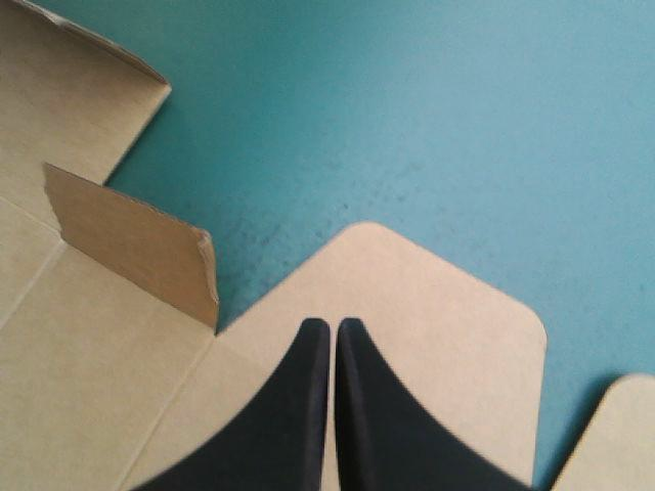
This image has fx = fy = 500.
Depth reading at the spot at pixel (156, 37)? 30.2 cm.
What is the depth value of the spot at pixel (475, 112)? 30.3 cm.
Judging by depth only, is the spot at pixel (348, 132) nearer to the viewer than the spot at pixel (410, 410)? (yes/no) No.
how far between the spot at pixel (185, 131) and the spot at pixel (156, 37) 6.2 cm.
